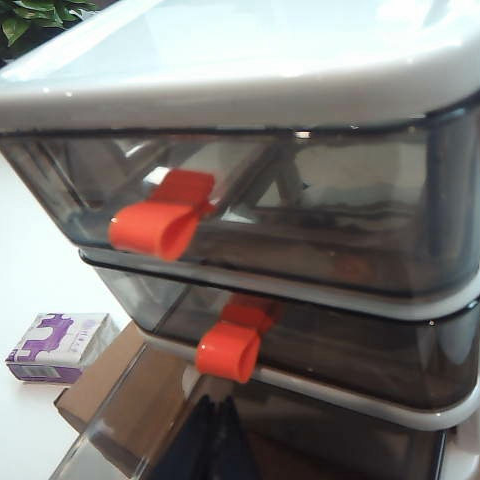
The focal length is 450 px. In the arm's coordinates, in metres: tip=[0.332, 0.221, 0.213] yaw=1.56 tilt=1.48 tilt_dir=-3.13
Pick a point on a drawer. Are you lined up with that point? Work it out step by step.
Drawer: pixel (335, 231)
Where the gripper would land, going straight down: below the image
Error right in the image: about 0.030 m
Error up in the image: about 0.021 m
Image right, in the arm's axes = (cos(yaw), sin(yaw)) = (cos(1.56), sin(1.56)) = (0.011, 1.000)
Image up, in the arm's axes = (-sin(yaw), cos(yaw)) = (-1.000, 0.011)
Move = error right * image right + error up * image up = 0.030 * (0.011, 1.000) + 0.021 * (-1.000, 0.011) = (-0.021, 0.030) m
New position = tip + move = (0.332, 0.221) + (-0.021, 0.030) = (0.311, 0.251) m
Distance to move = sqrt((-0.021)^2 + 0.030^2) = 0.037 m
Lined up (within 0.02 m)? 0.037 >= 0.02, so no
